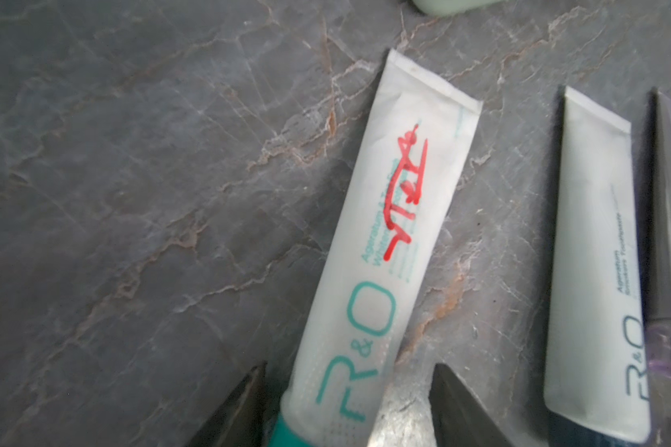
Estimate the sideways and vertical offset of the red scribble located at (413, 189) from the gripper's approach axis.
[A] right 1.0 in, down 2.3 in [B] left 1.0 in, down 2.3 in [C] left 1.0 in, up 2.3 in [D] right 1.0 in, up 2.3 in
D
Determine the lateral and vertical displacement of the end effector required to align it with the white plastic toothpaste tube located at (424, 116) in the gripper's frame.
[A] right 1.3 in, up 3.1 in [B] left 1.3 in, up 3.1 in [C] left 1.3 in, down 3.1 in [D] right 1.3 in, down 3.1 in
A
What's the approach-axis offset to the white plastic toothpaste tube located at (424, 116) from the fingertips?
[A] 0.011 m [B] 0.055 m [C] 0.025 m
B
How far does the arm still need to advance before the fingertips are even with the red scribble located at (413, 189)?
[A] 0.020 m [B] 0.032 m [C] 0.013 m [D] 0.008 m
B
